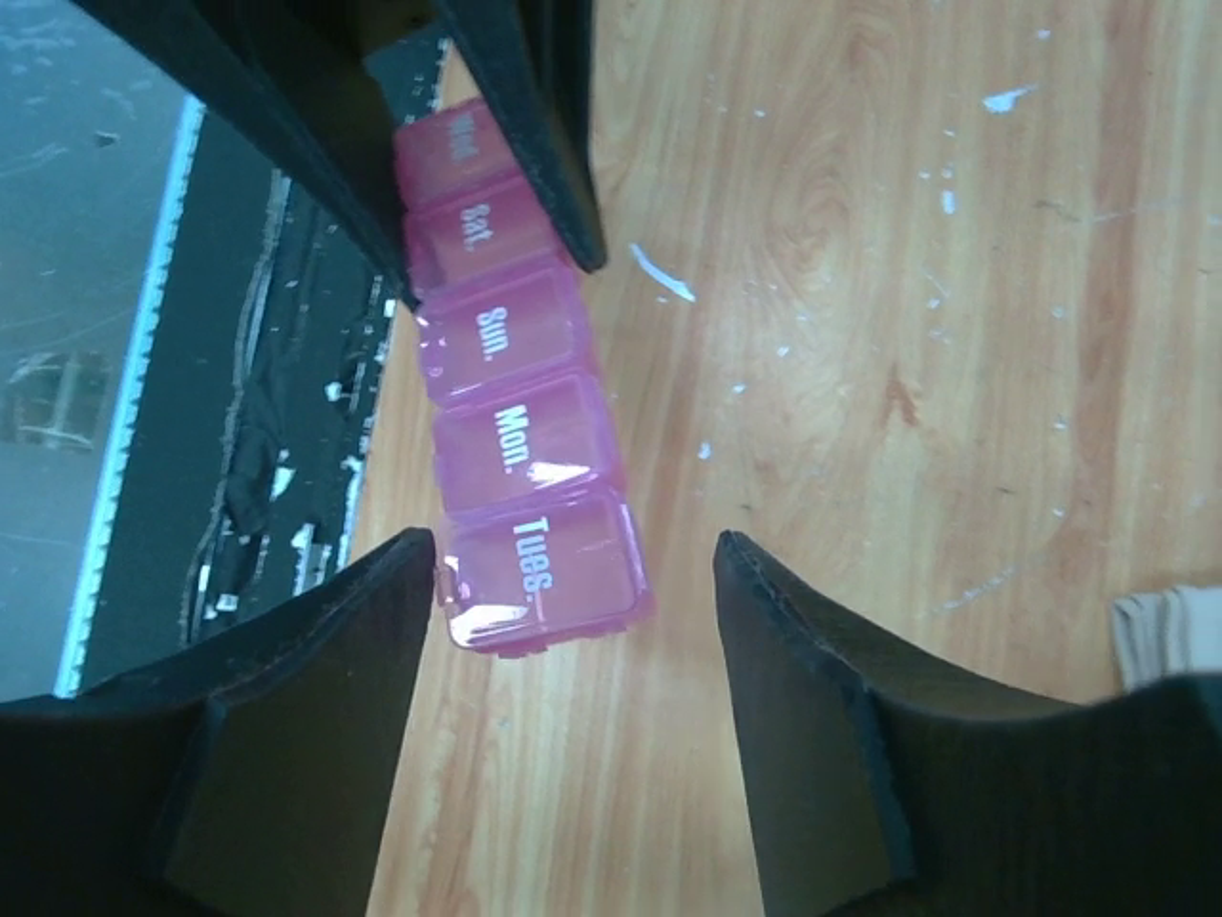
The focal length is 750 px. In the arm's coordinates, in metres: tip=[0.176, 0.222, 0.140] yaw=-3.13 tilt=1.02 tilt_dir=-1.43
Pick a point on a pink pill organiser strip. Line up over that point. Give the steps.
Pink pill organiser strip: at (541, 572)
Where the gripper would land: (575, 551)
Error right in the image ≈ -0.007 m
Error up in the image ≈ -0.004 m
Image right, in the arm's axes = (cos(yaw), sin(yaw)) = (cos(-3.13), sin(-3.13)) = (-1.000, -0.012)
Image up, in the arm's axes = (-sin(yaw), cos(yaw)) = (0.012, -1.000)
Move = error right × image right + error up × image up = -0.007 × (-1.000, -0.012) + (-0.004) × (0.012, -1.000) = (0.007, 0.004) m
Goal = tip + move = (0.176, 0.222) + (0.007, 0.004) = (0.183, 0.226) m
Distance to move = √(0.007² + 0.004²) = 0.008 m
Lined up before moving (within 0.02 m)? 0.008 < 0.02, so yes
